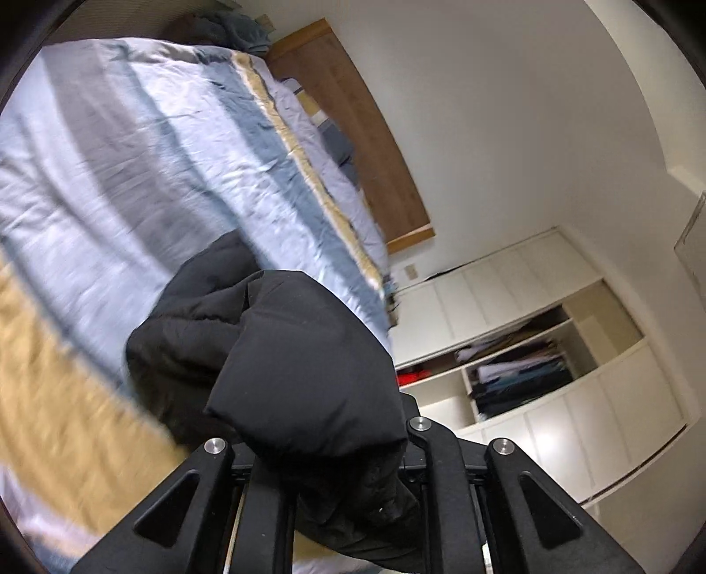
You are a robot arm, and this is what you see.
Prompt: Please tell me the depth of the point at <455, 232> as seen from the camera. Round it. Reply in plain English.
Response: Approximately 2.2 metres.

Prompt: Report the depth value at the point at <402, 325>. Round it. Reply in plain English.
Response: 2.4 metres.

Prompt: How far back from the lens is the point at <140, 411>? Round it. Reply in plain English.
Response: Approximately 0.2 metres.

Prompt: How much more distant than the point at <445, 447> is the point at <344, 248>? Round it. Reply in plain English.
Response: My estimate is 1.3 metres.

